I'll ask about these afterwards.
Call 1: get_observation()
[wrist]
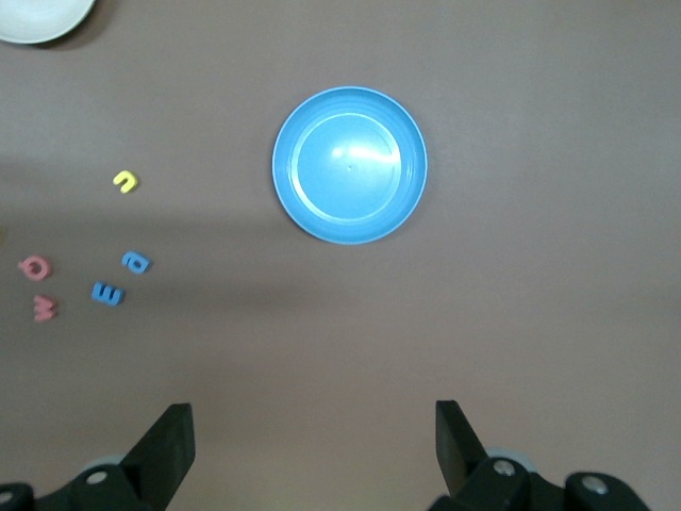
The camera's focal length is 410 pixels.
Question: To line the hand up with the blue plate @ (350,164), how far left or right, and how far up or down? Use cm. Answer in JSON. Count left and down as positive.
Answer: {"left_cm": -2.5, "down_cm": -13.7}

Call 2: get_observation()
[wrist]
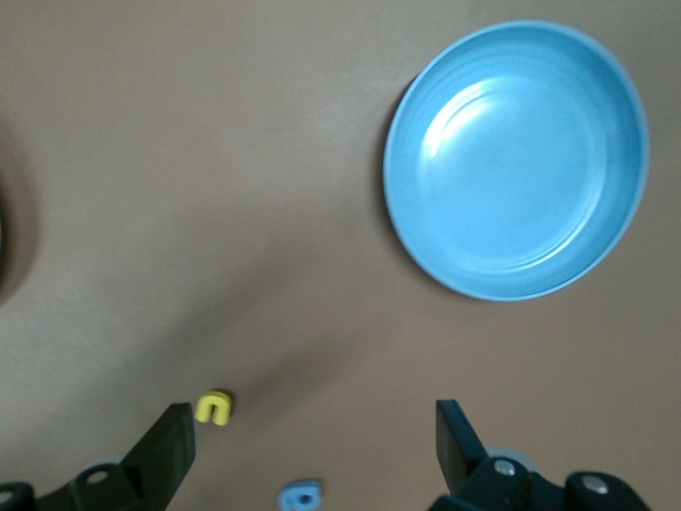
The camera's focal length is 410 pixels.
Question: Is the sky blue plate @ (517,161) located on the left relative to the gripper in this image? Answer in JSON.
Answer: {"answer": false}

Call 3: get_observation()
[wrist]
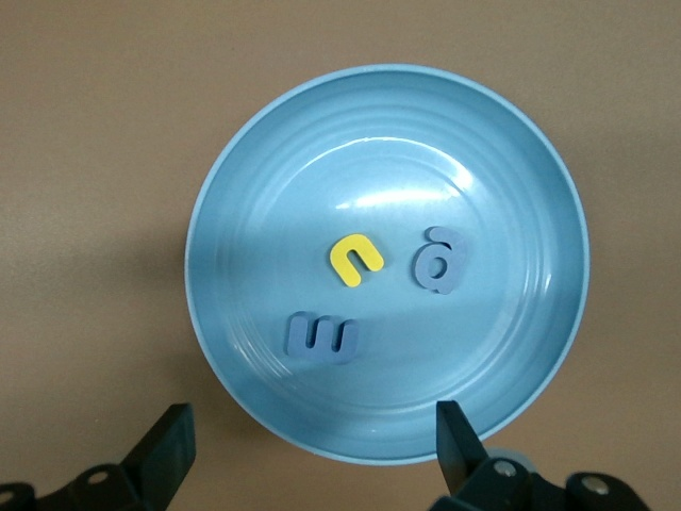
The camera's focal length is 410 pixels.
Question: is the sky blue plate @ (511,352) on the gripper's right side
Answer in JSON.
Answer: {"answer": true}

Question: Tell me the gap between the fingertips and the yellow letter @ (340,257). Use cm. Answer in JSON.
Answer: {"answer_cm": 7.6}

